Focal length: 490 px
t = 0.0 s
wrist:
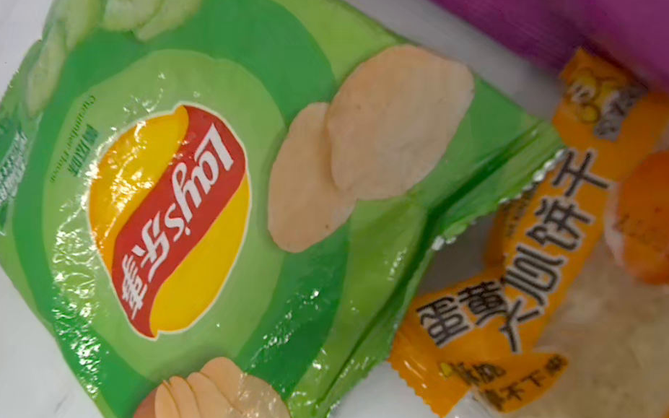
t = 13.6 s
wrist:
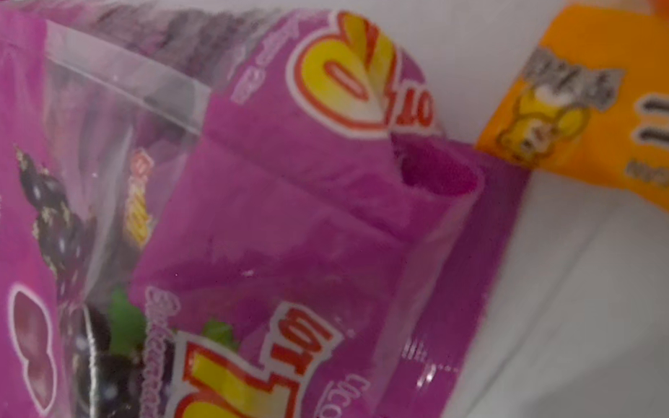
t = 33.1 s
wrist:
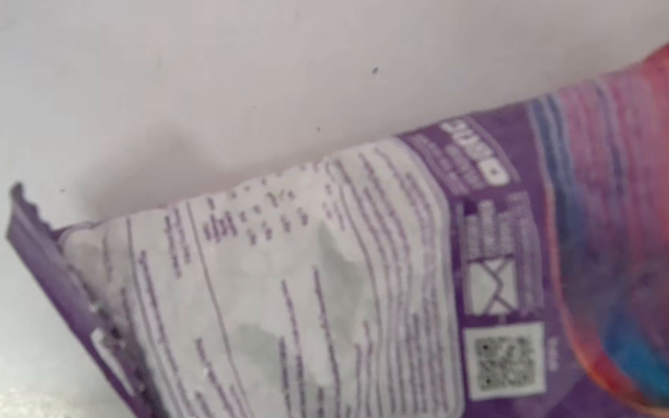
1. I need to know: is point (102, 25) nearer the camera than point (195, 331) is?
No.
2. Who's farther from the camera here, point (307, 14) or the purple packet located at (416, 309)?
point (307, 14)
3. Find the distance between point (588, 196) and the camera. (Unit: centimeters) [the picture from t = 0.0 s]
12.2
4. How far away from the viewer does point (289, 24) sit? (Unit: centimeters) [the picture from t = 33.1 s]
10.7
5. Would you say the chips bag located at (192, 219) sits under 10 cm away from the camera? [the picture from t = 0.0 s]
No.
